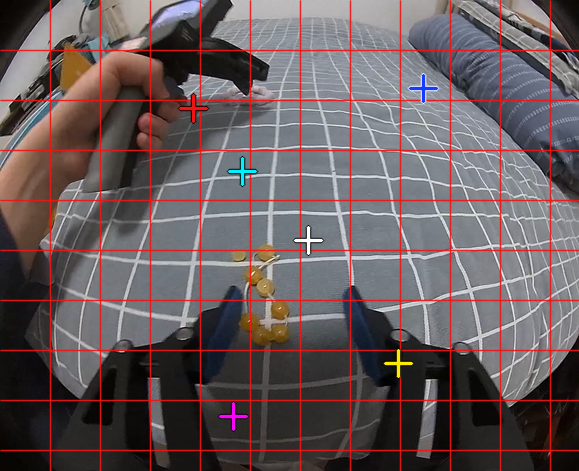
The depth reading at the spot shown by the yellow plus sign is 62 millimetres.
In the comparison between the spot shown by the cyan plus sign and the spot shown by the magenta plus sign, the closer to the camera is the spot shown by the magenta plus sign.
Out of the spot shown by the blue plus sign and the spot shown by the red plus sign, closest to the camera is the spot shown by the red plus sign.
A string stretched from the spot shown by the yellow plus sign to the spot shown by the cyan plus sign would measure 167 millimetres.
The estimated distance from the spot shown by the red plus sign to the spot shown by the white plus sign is 242 millimetres.
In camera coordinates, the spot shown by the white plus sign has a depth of 143 millimetres.
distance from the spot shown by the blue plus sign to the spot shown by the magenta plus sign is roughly 591 millimetres
